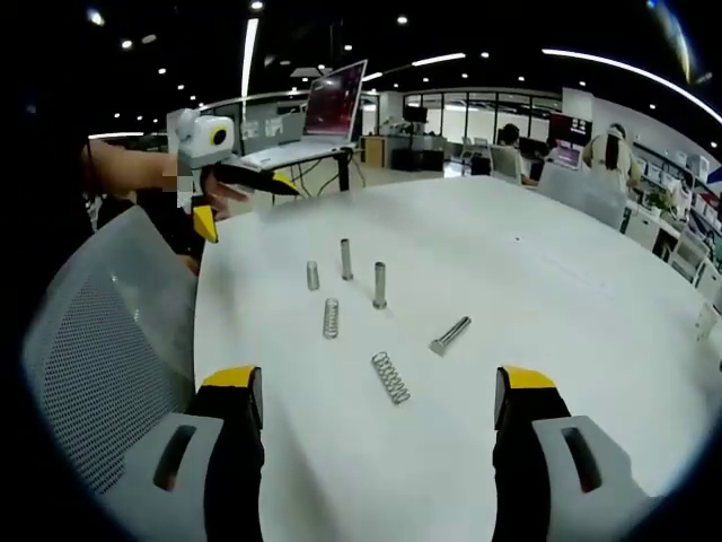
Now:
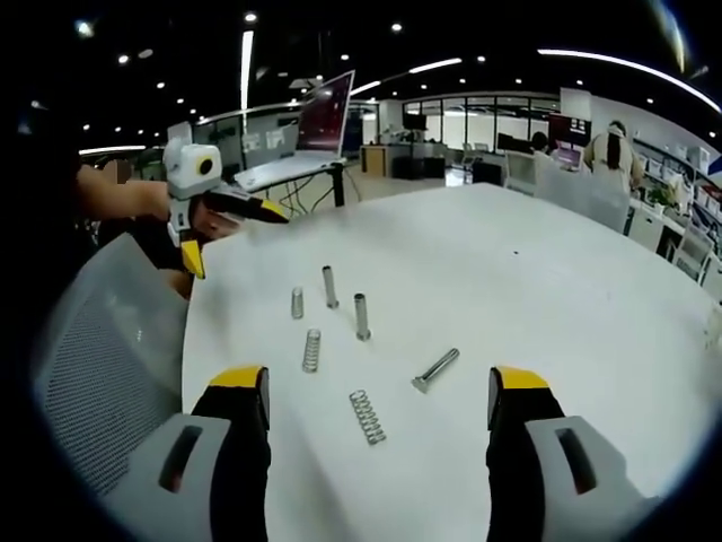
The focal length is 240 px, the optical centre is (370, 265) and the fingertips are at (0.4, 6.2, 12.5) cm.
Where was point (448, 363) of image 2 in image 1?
[461, 329]
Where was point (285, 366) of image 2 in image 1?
[304, 334]
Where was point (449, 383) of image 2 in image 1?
[463, 347]
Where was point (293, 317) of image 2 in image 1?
[310, 289]
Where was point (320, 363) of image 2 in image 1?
[340, 329]
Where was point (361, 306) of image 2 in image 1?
[381, 274]
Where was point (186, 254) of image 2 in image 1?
[198, 218]
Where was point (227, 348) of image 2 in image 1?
[241, 321]
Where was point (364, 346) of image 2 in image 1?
[381, 314]
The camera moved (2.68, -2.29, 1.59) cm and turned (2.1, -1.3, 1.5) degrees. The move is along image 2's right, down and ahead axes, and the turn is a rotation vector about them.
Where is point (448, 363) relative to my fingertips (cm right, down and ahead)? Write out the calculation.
Match in image 1: (461, 329)
Lens distortion: too large to triangulate
Depth ~ 22.3 cm
Right of the camera ~ 8.0 cm
Down from the camera ~ 10.0 cm
Offset = (right, down, depth) - fingertips = (8.0, 10.0, 22.3) - (0.4, 6.2, 12.5) = (7.6, 3.8, 9.8) cm
If I closed now, would that point be between the fingertips? no
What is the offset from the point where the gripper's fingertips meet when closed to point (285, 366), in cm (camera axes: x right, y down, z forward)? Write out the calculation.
Match in image 1: (304, 334)
Lens distortion: too large to triangulate
Depth ~ 23.0 cm
Right of the camera ~ -9.0 cm
Down from the camera ~ 10.8 cm
Offset = (right, down, depth) - fingertips = (-9.0, 10.8, 23.0) - (0.4, 6.2, 12.5) = (-9.4, 4.6, 10.5) cm
If I closed now, would that point be between the fingertips? no
